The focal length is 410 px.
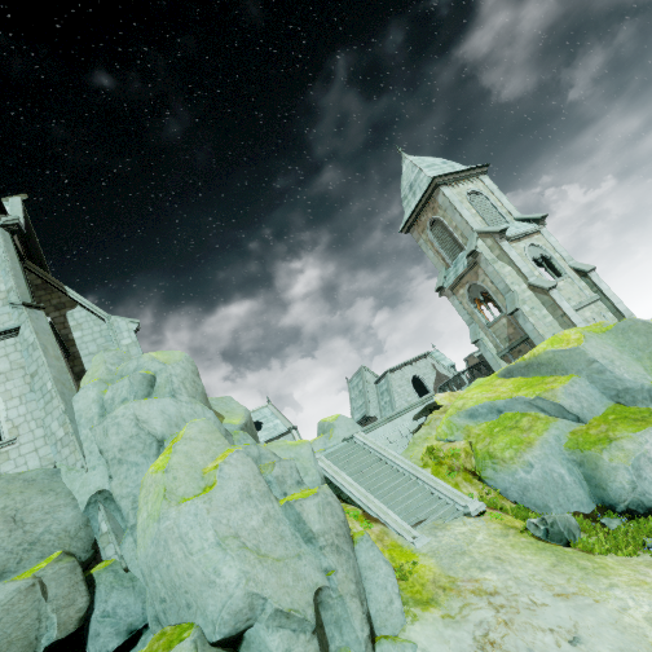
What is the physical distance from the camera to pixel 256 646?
8.00 metres

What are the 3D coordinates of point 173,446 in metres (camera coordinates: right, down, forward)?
(-3.99, 3.18, 10.47)

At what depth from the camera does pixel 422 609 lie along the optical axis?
11.2m

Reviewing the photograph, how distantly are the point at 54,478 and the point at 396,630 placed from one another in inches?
441

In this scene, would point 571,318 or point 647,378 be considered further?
point 571,318

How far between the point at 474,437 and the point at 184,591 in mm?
14630

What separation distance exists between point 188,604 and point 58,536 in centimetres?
547

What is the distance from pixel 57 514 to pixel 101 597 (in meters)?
2.70

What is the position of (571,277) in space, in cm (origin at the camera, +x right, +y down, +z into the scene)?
(1603, -311, 2853)

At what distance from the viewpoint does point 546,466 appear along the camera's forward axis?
16312mm

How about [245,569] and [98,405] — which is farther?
[98,405]

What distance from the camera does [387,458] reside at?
62.0 ft

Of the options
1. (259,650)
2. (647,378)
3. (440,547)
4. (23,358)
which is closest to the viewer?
(259,650)

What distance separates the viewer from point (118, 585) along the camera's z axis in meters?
11.0

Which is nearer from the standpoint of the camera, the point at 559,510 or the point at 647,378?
the point at 559,510

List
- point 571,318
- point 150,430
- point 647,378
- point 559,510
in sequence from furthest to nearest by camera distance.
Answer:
point 571,318, point 647,378, point 559,510, point 150,430

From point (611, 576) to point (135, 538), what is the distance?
13.3 metres

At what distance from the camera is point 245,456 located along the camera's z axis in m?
10.8

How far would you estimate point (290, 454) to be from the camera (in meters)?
14.5

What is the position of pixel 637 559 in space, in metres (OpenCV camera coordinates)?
(9.18, 6.96, 12.72)

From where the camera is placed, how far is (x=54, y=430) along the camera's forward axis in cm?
1352

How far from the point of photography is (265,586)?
821cm

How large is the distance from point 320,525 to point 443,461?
10.0 m
